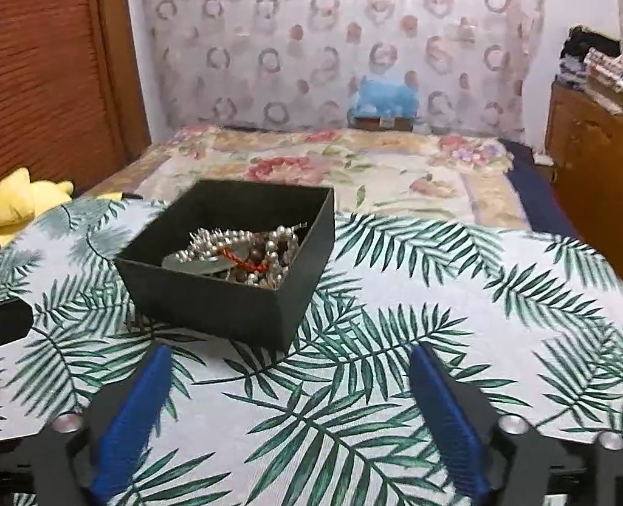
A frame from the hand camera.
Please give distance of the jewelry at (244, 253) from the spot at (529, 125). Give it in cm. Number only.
215.9
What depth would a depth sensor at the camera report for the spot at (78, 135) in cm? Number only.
108.3
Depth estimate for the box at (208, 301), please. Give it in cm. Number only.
22.9
